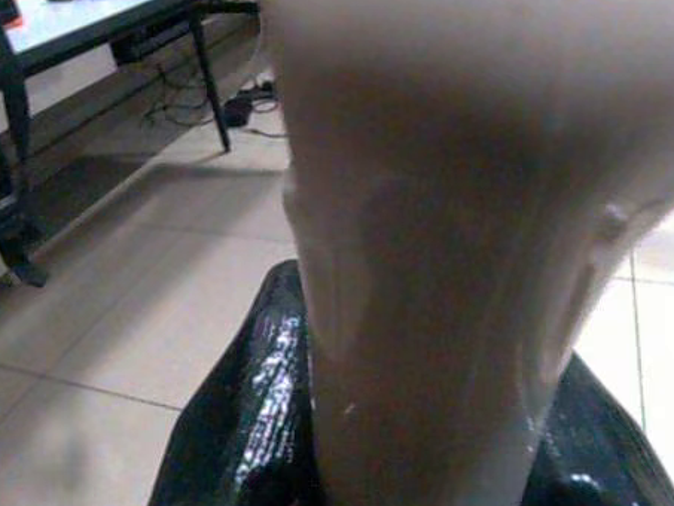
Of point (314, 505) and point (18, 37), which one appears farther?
point (18, 37)

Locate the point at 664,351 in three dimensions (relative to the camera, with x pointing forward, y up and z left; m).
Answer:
(0.947, -0.155, -0.511)

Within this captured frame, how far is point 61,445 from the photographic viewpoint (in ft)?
3.085

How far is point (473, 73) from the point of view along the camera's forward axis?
0.056m

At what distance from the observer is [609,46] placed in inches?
2.18

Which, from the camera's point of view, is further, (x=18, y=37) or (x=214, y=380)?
(x=18, y=37)

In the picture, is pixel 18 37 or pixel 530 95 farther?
pixel 18 37

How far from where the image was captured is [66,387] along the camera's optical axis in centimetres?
104.1

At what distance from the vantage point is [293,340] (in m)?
0.067

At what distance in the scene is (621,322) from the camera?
3.304ft

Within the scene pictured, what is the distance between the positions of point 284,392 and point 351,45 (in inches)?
1.37

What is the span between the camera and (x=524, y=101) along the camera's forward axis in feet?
0.184

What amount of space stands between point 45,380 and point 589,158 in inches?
45.81

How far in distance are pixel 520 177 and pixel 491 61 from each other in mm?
11

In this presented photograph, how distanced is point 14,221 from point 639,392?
0.847 metres

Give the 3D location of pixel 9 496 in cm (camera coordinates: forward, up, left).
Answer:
(88.3, -35.4, 47.6)

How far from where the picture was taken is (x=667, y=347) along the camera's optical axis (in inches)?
37.46

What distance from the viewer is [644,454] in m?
0.064

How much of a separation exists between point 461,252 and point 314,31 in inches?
1.02

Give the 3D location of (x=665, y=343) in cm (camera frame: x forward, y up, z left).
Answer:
(96.0, -14.3, -52.1)

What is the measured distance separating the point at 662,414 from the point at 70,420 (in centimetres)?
90.0
